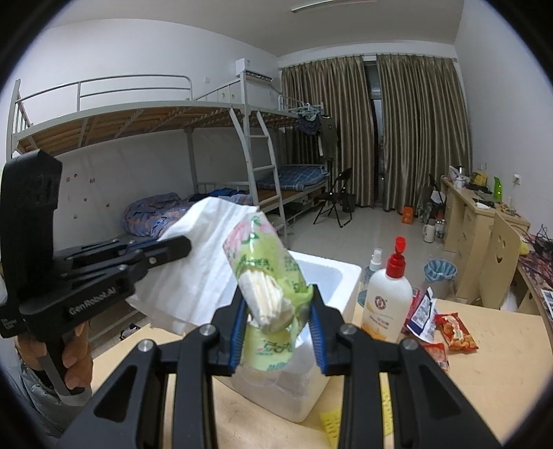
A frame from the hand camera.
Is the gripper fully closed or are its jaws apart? The gripper's dark jaws are apart rather than fully closed.
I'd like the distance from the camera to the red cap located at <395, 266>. It's roughly 9.6 in from the lens.
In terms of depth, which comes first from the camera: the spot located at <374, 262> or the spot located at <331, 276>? It looks like the spot located at <331, 276> is nearer.
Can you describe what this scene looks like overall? This is a room with metal bunk beds along the left, long curtains at the back and wooden desks on the right. In front is a light wooden table with a white container, bottles and some small packets on it. Dark gripper parts reach in from the bottom, and a hand holds a black device at the left.
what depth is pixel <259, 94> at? I'd say 118.8 in.
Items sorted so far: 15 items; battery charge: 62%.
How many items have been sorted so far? So far, 15 items have been sorted.
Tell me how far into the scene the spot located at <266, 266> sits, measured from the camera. It's 3.8 in away.
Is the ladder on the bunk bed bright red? No, the bunk bed's ladder is a pale grey or white colour.
